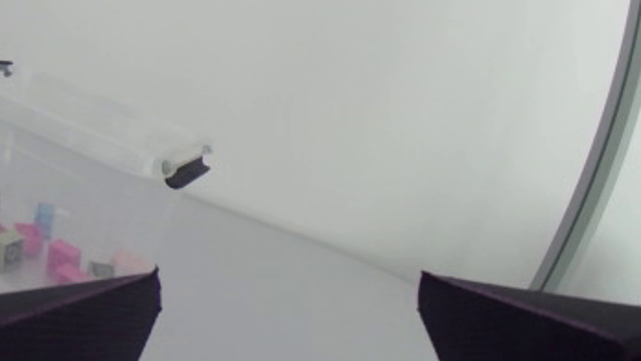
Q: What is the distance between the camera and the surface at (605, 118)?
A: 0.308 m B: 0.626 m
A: B
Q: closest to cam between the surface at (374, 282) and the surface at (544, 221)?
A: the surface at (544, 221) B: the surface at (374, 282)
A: B
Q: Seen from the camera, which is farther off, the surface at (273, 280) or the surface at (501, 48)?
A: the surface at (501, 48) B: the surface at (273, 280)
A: A
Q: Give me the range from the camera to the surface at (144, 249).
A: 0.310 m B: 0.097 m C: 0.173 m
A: A
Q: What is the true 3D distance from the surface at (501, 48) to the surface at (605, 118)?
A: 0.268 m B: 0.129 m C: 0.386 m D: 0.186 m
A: A
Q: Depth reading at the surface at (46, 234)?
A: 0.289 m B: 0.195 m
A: A
